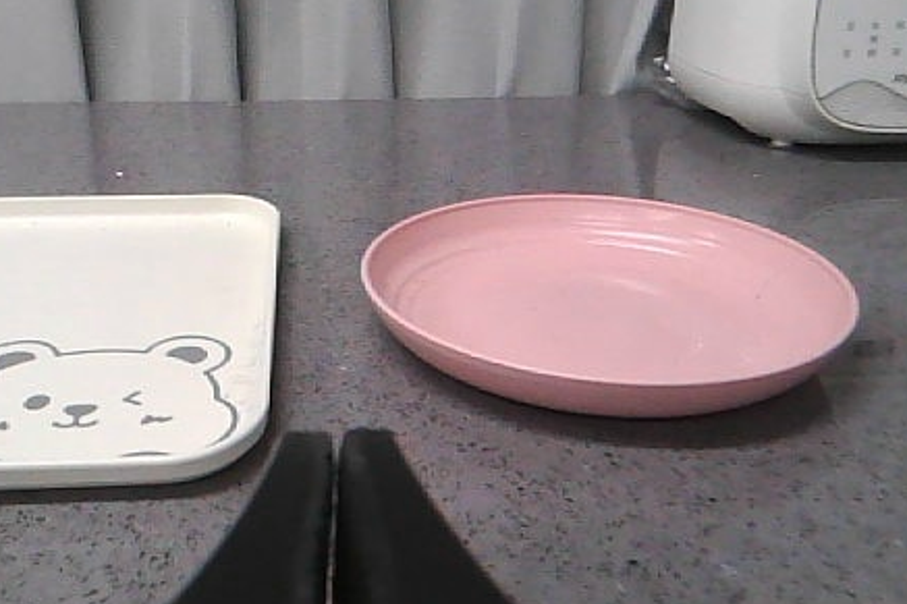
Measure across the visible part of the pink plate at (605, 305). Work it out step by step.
True span ≈ 18.7 cm
Opposite edges: (364, 282), (852, 329)
Span in pixels = √((852 − 364)² + (329 − 282)²) = 490 px
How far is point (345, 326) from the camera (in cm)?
44.7
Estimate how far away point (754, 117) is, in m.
0.695
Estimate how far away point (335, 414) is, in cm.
37.9
